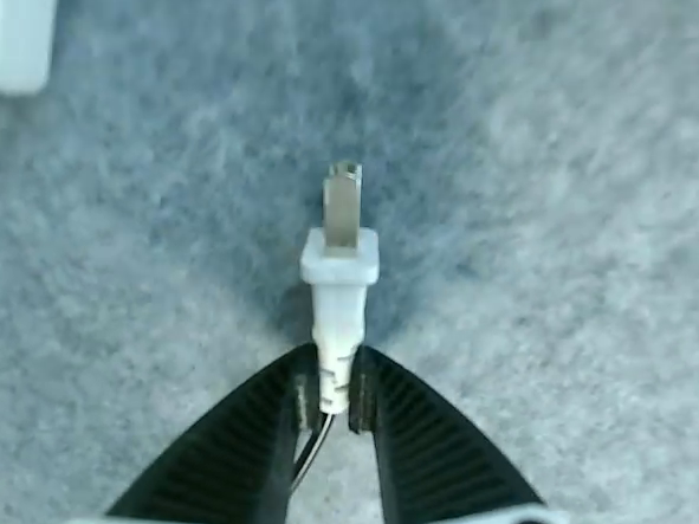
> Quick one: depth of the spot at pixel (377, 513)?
14.2 cm.
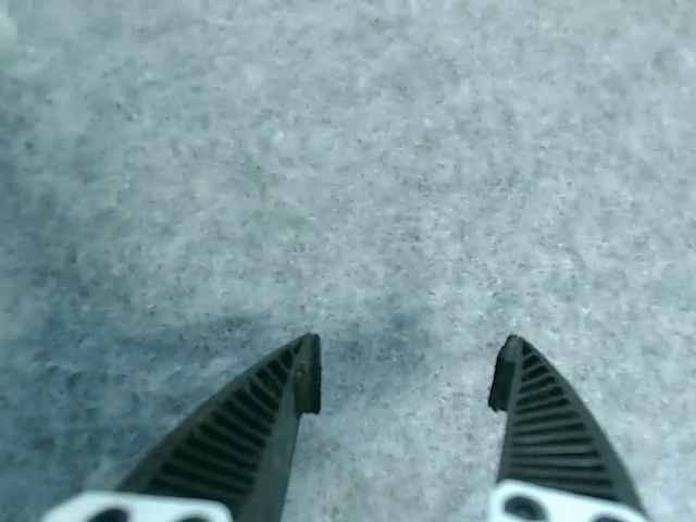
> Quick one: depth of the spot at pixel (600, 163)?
16.8 cm.
